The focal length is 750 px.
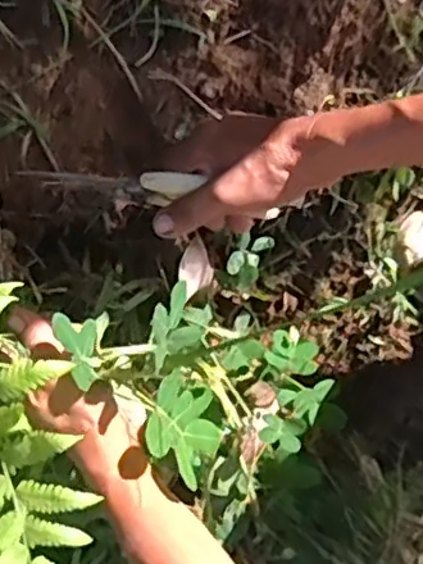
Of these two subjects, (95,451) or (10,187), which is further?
(10,187)

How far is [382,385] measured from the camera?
859 millimetres

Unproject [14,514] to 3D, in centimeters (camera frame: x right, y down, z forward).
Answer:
(-9.7, 11.4, 36.6)

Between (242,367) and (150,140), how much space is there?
228 millimetres

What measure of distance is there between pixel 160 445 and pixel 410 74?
0.389 meters

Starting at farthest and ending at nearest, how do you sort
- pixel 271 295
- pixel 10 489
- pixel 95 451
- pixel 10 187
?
pixel 271 295 → pixel 10 187 → pixel 95 451 → pixel 10 489

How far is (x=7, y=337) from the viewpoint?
481 mm

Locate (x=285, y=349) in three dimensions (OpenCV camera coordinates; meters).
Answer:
(0.060, 0.056, 0.631)

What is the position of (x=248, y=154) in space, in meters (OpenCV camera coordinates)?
(0.021, -0.076, 0.448)

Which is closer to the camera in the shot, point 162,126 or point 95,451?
point 95,451

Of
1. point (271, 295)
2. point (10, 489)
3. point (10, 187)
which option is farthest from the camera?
point (271, 295)

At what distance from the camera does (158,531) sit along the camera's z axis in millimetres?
417

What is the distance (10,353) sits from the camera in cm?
47.3

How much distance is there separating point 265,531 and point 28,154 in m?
0.375

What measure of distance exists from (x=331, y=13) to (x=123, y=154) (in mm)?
185

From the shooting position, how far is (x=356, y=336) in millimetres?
827

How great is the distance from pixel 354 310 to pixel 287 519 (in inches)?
9.59

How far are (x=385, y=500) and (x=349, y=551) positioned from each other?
5.7cm

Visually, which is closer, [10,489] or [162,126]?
[10,489]

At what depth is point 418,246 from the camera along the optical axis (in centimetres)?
83.1

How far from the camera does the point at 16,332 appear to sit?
0.493 metres

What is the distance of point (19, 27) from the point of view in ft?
1.667

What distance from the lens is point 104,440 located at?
0.457 m
